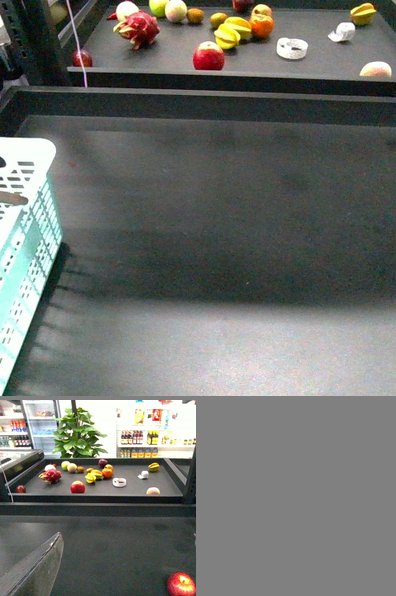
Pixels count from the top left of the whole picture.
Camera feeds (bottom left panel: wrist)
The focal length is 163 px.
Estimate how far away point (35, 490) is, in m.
1.08
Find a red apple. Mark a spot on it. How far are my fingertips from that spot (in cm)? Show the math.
Where the fingertips would meet: at (125, 536), depth ≈ 10.0 cm
Red apple: at (181, 585), depth ≈ 46.6 cm
Forward = object depth - fingertip depth = 46.6 - 10.0 = 36.6 cm
Right of the fingertips ≈ 19.2 cm
Down from the fingertips ≈ 22.4 cm
Straight-line distance = √(forward² + right² + down²) = √(36.6² + 19.2² + 22.4²) = 47.0 cm
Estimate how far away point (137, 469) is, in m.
1.40
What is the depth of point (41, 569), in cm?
7.6
